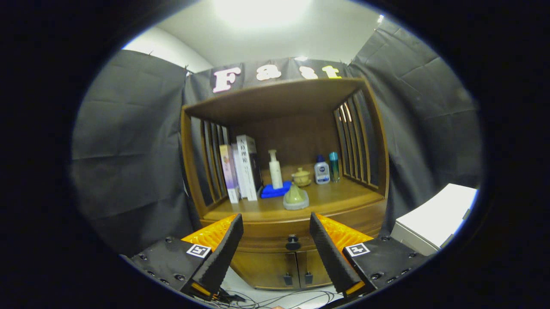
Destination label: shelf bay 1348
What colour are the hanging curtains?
The curtains are black.
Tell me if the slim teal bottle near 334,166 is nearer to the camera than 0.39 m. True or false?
false
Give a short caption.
Robot gripper facing a wooden cabinet
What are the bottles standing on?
They are standing on a shelf of a brown wooden cabinet.
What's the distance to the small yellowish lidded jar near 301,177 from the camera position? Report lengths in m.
0.567 m
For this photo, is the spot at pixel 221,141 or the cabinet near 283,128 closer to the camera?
the spot at pixel 221,141
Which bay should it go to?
It should go to shelf bay 1348.
